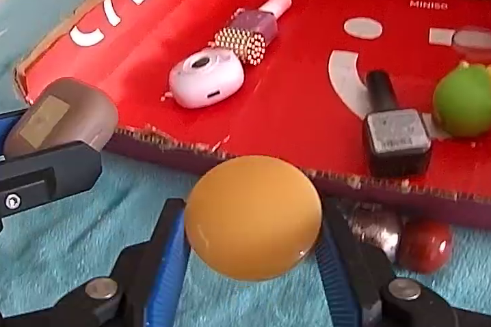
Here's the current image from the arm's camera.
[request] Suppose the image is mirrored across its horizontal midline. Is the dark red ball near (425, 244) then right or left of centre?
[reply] right
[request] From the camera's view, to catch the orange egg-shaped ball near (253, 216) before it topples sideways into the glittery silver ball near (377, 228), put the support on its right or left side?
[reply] right
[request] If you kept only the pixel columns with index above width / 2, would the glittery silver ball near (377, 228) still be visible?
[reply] yes
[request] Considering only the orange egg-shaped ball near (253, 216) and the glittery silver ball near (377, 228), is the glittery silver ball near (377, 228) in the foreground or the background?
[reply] the background
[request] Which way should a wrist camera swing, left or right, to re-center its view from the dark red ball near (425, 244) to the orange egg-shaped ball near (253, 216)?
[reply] left
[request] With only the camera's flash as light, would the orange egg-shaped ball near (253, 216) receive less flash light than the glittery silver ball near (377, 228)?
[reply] no
